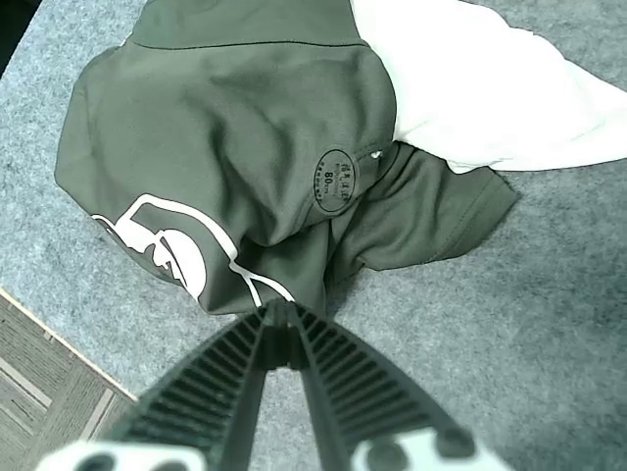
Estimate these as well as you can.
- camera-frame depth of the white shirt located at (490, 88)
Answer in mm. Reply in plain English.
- Roughly 238 mm from the viewpoint.
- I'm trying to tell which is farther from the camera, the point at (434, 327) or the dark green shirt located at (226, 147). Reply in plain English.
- That's the point at (434, 327).
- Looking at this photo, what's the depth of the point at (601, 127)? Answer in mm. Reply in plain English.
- It's 239 mm away.
